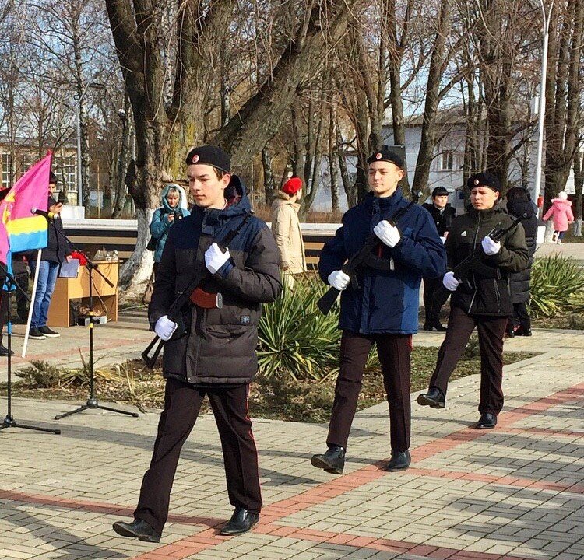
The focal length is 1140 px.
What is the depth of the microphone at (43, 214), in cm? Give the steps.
Edges: (32, 208), (54, 218)
True size parallel to the image plane ≈ 16.6 cm
Size in the image = √((54 - 32)² + (218 - 208)²) = 24 px
Depth = focal length × true size / size in the image = 1140 × 16.6 / 24 = 788.5 cm
